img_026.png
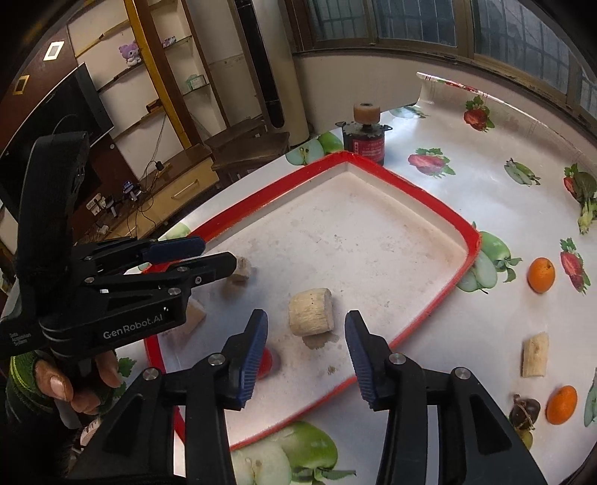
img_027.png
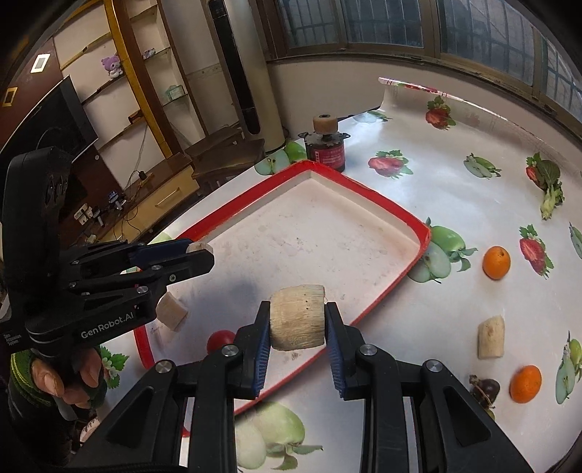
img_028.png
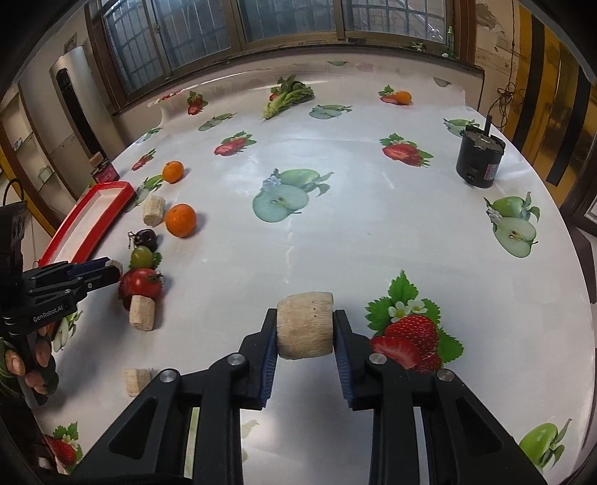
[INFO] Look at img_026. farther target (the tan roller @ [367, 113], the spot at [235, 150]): The spot at [235, 150]
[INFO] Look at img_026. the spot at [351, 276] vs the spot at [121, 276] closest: The spot at [121, 276]
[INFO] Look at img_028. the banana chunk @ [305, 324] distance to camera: 4 inches
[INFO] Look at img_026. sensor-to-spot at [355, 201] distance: 10 inches
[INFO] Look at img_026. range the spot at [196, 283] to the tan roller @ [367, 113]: 10 inches
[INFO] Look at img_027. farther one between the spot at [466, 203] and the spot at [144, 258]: The spot at [466, 203]
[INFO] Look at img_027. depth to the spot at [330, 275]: 9 inches
